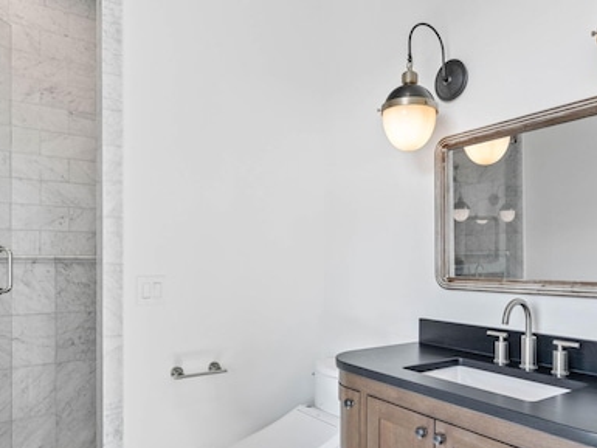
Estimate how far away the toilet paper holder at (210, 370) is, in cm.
218.9
